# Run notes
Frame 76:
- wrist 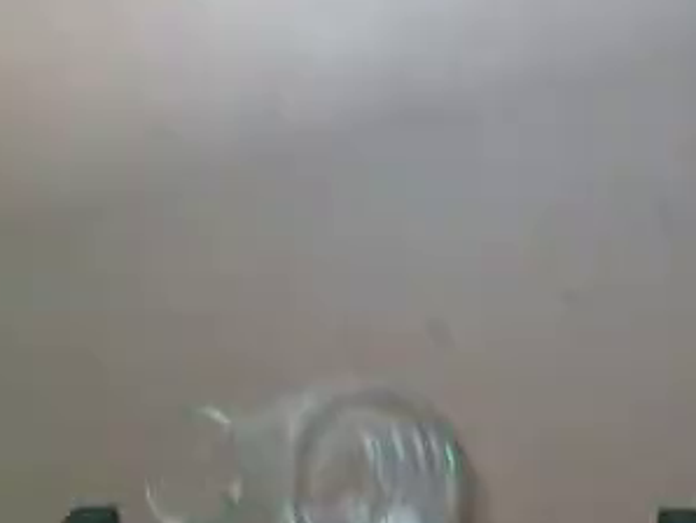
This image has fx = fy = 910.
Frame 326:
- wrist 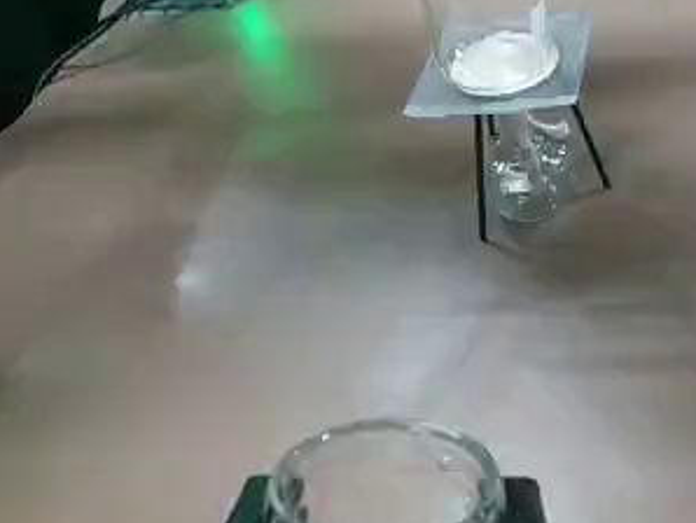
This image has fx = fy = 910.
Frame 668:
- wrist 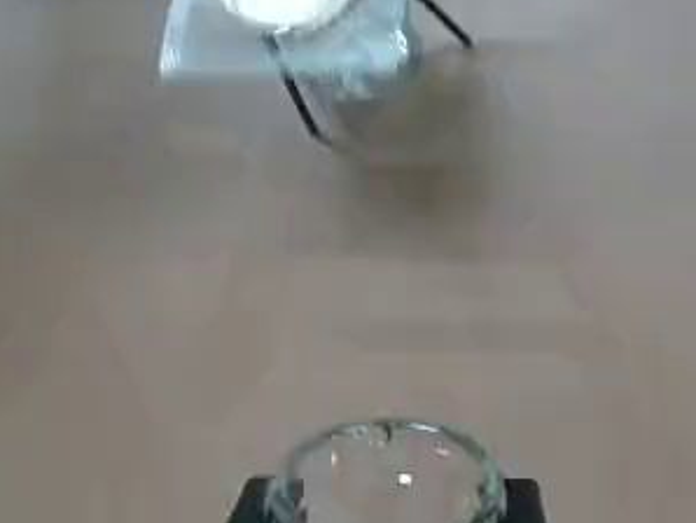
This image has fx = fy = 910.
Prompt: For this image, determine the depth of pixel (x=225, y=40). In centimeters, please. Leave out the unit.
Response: 45.1

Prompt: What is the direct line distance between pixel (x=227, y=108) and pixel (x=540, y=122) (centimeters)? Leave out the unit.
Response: 20.6

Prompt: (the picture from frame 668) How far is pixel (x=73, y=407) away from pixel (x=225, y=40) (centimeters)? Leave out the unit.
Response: 27.5

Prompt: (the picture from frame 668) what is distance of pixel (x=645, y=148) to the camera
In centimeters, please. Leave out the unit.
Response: 50.8

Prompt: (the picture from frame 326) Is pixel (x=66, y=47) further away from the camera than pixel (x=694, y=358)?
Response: Yes

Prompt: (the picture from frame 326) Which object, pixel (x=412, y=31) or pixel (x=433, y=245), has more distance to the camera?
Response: pixel (x=412, y=31)

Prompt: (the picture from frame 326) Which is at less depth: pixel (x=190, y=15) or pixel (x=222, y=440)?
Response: pixel (x=222, y=440)

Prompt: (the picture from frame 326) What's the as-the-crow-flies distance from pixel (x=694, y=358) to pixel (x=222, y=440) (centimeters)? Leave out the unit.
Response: 32.7

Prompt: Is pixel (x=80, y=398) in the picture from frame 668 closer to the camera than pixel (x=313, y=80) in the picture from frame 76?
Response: No

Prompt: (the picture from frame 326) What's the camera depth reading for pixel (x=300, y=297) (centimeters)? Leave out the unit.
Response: 73.5

